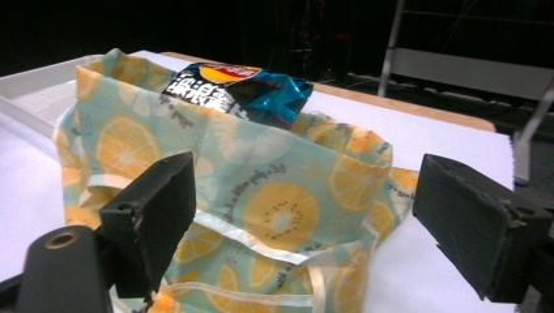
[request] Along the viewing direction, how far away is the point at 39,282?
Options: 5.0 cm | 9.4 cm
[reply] 5.0 cm
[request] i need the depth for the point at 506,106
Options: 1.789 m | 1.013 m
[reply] 1.789 m
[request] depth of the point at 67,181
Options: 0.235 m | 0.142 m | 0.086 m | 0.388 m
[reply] 0.235 m
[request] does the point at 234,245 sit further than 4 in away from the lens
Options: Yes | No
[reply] Yes
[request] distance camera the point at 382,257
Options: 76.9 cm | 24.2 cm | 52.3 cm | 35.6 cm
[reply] 24.2 cm
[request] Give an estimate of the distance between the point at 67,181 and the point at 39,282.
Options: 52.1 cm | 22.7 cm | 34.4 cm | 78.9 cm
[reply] 22.7 cm
